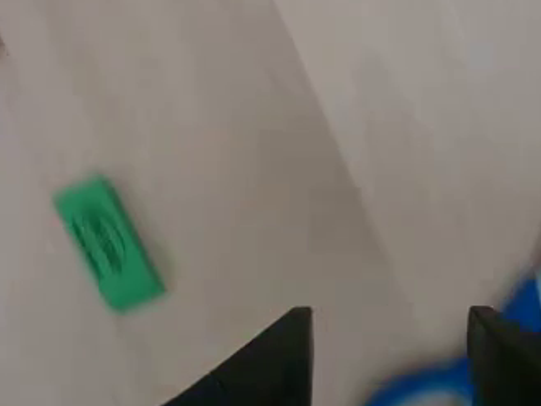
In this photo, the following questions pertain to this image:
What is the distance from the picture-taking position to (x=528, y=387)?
0.238 feet

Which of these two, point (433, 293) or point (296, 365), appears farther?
point (433, 293)

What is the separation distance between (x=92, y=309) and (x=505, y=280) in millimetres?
152

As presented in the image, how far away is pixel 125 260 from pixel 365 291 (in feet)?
0.285

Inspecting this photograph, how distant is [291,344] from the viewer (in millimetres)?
84

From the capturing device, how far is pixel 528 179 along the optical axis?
171mm

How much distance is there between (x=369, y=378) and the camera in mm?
189

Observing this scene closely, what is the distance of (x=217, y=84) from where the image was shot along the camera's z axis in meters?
0.190

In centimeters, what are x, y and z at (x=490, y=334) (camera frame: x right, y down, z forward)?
(3.8, 2.2, 8.6)

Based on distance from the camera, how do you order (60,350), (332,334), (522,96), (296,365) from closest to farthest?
(296,365) → (522,96) → (332,334) → (60,350)

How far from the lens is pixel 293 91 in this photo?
185mm

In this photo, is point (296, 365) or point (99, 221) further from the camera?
point (99, 221)

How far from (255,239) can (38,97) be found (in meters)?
0.093

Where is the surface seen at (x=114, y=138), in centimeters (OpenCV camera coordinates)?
(-5.5, -2.2, 20.0)

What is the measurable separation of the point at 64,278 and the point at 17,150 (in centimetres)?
5.0

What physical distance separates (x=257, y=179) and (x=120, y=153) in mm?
50

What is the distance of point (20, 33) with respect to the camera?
20.3cm

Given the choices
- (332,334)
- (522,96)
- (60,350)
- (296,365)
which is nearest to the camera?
(296,365)

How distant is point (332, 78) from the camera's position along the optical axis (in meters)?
0.182

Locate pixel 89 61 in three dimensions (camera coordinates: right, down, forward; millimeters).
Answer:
(-62, -49, 199)

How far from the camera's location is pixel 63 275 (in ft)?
0.687

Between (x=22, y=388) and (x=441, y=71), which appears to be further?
(x=22, y=388)

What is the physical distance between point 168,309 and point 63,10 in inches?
4.40
